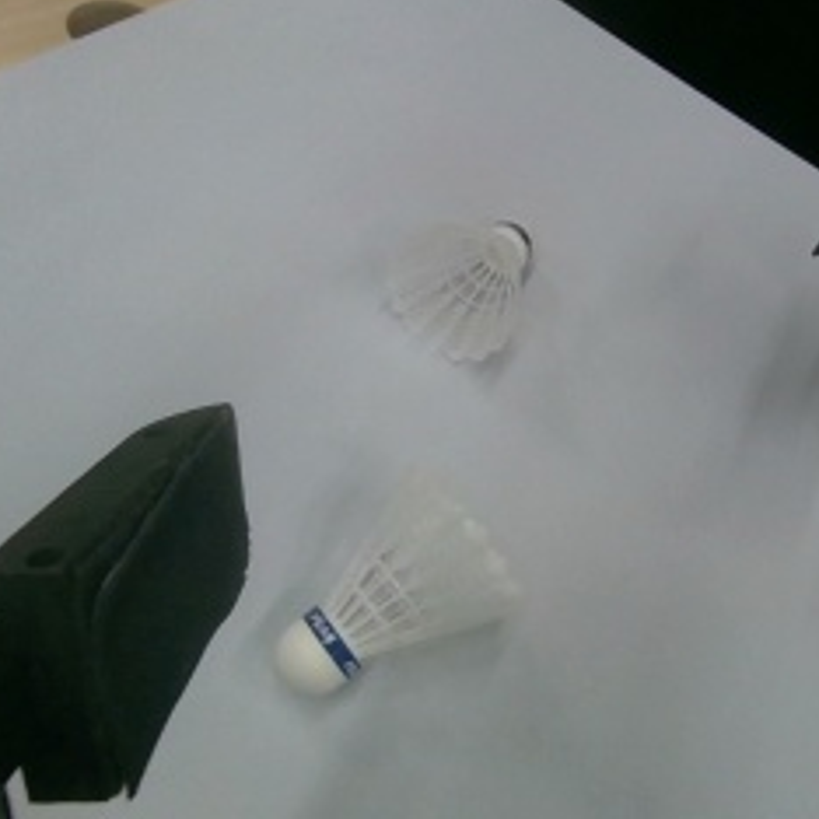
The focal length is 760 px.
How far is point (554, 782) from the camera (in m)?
0.268
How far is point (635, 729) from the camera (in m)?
0.286
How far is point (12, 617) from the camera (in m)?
0.061
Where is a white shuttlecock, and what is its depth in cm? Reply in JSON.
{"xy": [425, 586], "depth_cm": 24.3}
